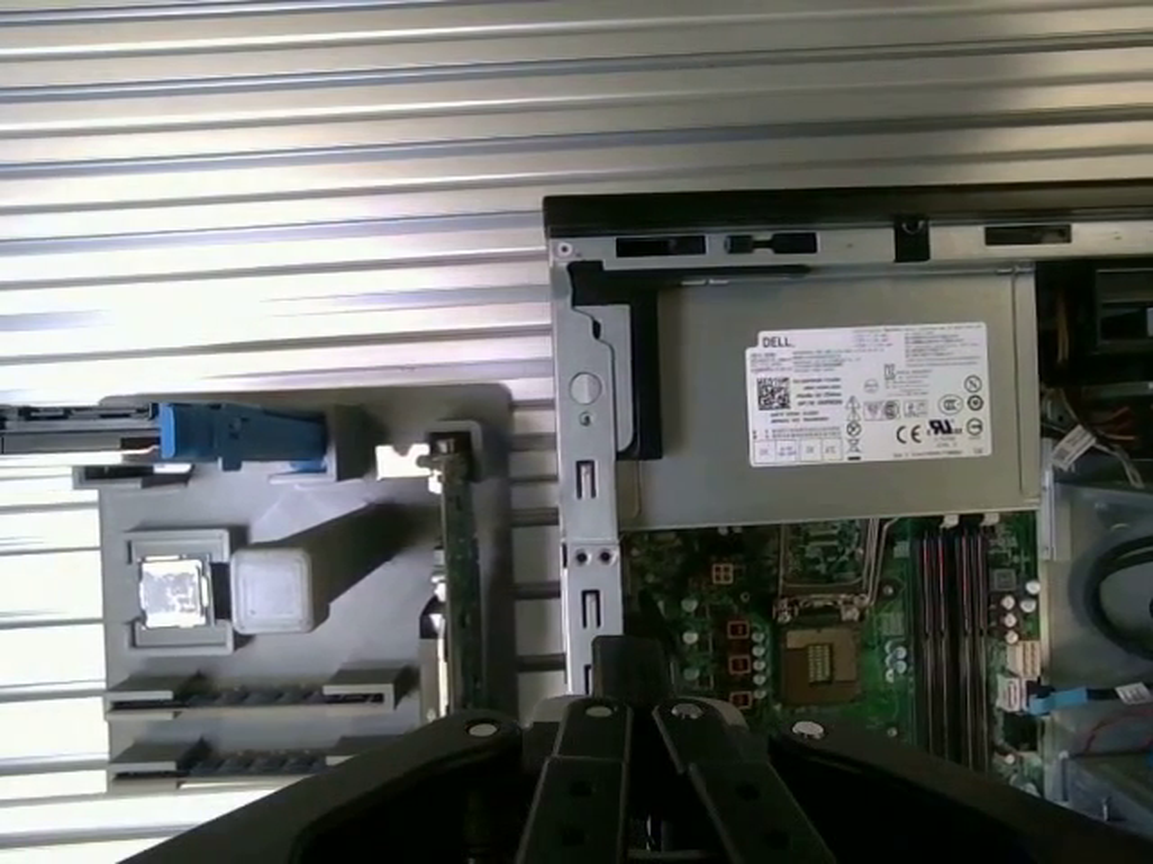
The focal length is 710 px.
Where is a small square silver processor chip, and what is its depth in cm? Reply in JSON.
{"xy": [173, 584], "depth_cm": 36.0}
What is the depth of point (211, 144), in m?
0.375
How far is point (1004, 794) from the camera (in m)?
0.089
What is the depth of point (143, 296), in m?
0.376
